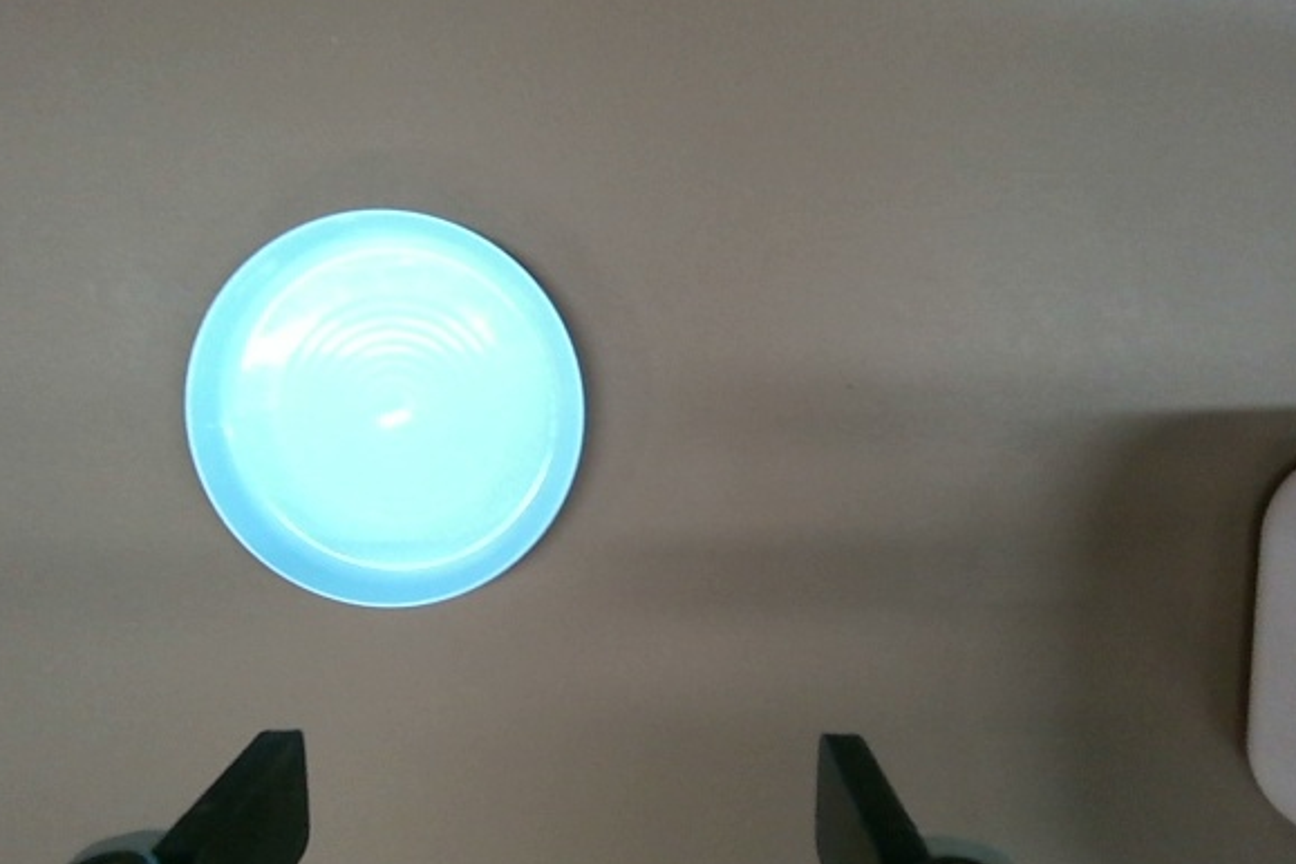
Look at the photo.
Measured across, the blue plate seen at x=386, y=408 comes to 185 mm.
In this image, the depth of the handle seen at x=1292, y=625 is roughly 399 mm.
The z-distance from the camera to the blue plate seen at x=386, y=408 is 417 mm.
